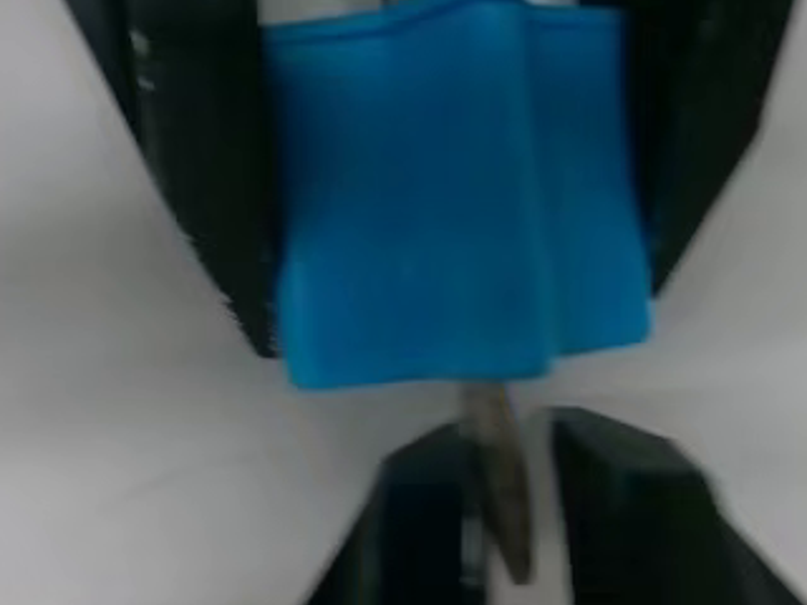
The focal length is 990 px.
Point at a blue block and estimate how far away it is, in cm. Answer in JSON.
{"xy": [455, 142], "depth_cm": 7.6}
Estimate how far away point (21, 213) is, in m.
0.091
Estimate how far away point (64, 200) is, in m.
0.091
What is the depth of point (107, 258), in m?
0.092
